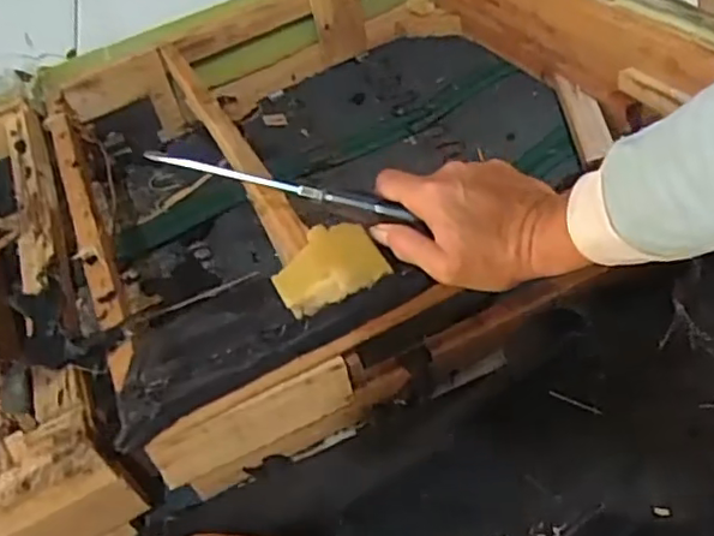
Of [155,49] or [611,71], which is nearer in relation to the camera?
[611,71]

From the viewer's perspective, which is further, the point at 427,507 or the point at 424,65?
the point at 424,65

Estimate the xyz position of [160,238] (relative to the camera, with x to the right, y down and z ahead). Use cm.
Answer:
(-23.8, -3.6, 83.8)

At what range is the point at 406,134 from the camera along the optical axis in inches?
35.05

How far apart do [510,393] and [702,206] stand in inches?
9.16

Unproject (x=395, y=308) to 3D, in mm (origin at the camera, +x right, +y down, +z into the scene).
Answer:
(27, 29, 499)

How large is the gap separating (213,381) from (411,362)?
170 millimetres

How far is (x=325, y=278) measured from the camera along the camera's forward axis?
19.49 inches

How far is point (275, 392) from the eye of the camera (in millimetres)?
496

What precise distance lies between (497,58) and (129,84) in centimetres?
48.2

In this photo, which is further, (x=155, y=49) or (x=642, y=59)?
(x=155, y=49)

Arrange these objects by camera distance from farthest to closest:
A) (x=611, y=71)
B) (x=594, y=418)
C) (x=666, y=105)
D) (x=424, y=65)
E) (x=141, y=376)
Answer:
(x=424, y=65), (x=611, y=71), (x=666, y=105), (x=594, y=418), (x=141, y=376)

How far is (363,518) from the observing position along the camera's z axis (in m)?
0.458

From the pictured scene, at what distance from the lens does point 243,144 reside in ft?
2.158

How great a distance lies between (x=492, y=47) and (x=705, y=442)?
0.623 m

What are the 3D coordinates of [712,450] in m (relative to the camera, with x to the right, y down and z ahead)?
(0.239, 0.123, 0.483)

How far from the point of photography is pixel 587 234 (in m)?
0.415

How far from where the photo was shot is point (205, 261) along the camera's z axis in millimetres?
819

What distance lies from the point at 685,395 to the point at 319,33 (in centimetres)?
67.8

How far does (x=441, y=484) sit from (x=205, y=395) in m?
0.172

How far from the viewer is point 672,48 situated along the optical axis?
0.673m

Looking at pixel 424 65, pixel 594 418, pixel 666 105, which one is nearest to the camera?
pixel 594 418

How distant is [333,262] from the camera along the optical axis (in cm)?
50.0
